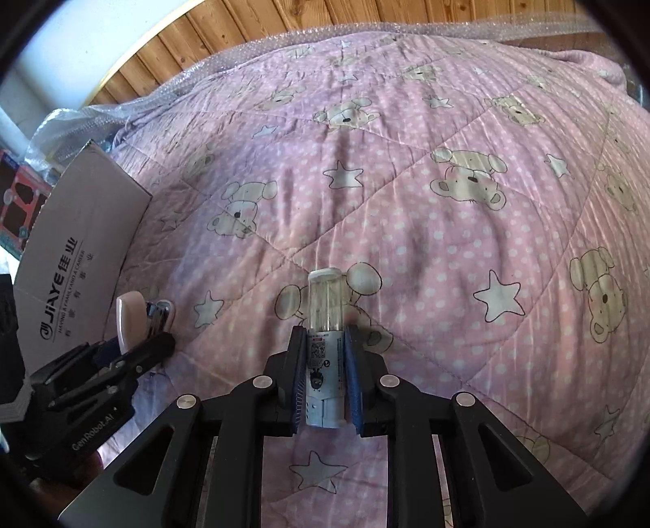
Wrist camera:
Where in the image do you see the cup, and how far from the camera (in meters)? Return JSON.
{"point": null, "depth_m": null}

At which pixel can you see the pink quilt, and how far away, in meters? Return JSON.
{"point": [447, 243], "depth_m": 0.127}

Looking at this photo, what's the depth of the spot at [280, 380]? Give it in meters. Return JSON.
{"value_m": 0.081}

